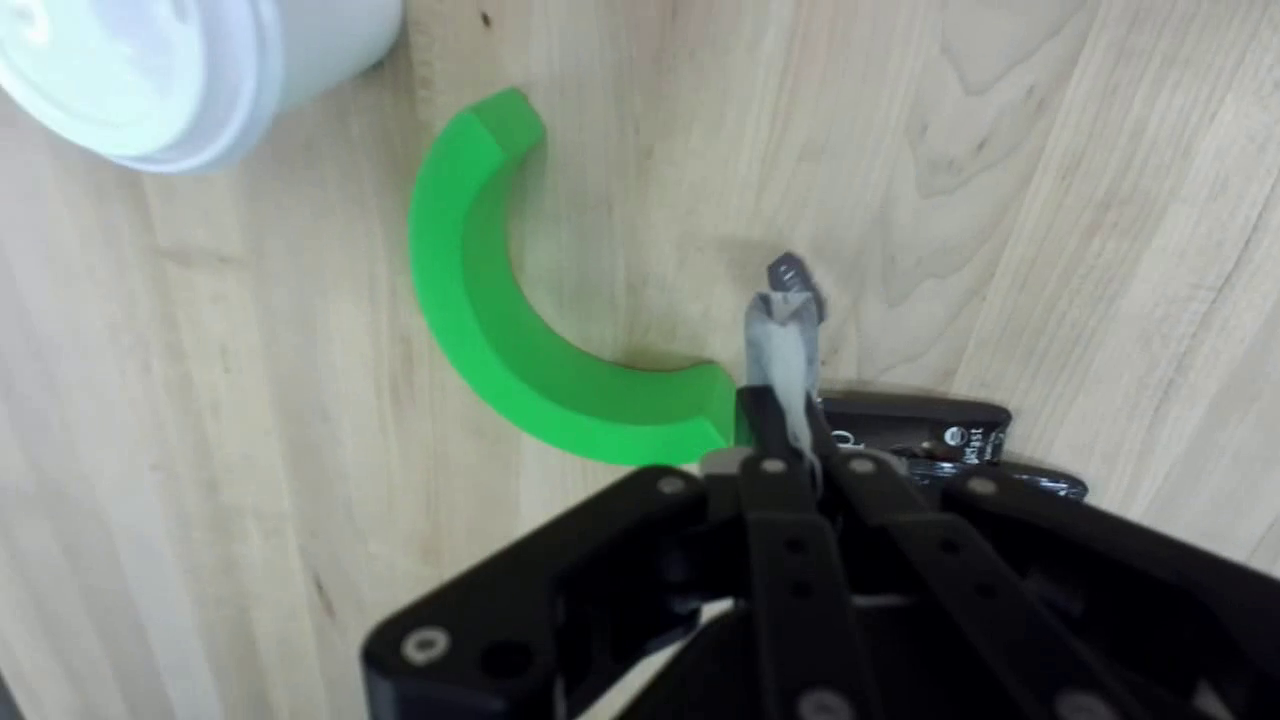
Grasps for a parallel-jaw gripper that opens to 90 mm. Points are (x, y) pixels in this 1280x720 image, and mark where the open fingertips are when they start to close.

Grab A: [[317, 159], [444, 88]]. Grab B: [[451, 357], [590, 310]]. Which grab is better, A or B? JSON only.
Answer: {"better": "B", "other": "finger_hits_object"}

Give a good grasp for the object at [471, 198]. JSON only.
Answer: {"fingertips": [[672, 346], [732, 434]]}

